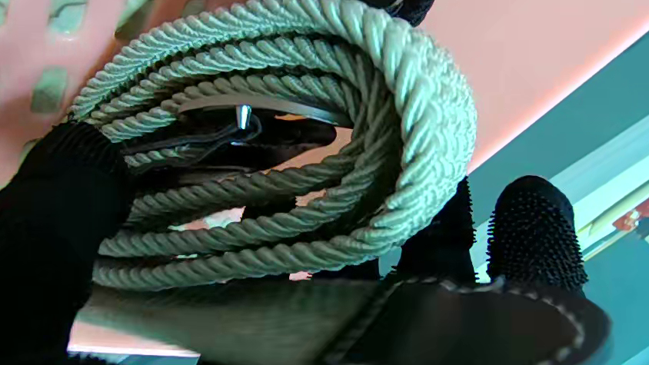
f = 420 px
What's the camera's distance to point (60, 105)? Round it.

13 cm

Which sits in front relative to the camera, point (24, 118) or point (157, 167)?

point (157, 167)

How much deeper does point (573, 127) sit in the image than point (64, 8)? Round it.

31 cm

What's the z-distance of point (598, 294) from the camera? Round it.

36 cm

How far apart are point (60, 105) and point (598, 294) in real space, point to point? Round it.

41 cm

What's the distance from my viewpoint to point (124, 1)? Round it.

11 cm

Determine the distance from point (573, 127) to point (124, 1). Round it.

43 cm

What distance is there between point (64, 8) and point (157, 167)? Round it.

5 cm

